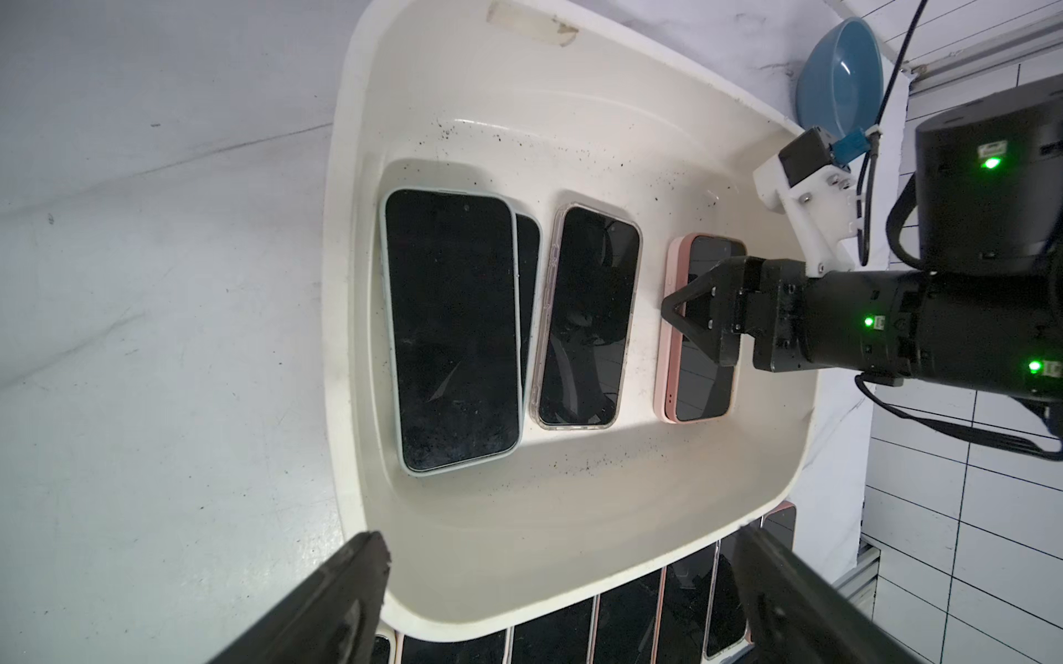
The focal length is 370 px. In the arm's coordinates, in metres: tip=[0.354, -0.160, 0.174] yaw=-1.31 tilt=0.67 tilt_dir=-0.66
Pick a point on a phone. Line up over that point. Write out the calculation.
Phone: at (588, 300)
Going straight down, the gripper lands at: (418, 410)
Error right in the image ≈ 0.124 m
Error up in the image ≈ 0.057 m
Image right, in the arm's axes = (cos(yaw), sin(yaw)) = (cos(-1.31), sin(-1.31)) = (0.258, -0.966)
Image up, in the arm's axes = (-sin(yaw), cos(yaw)) = (0.966, 0.258)
Move = error right × image right + error up × image up = 0.124 × (0.258, -0.966) + 0.057 × (0.966, 0.258) = (0.087, -0.105) m
Target = tip + move = (0.354, -0.160) + (0.087, -0.105) = (0.441, -0.265) m
Distance to move = √(0.087² + (-0.105)²) = 0.136 m
Lined up before the move (within 0.02 m)? 0.136 ≥ 0.02, so no
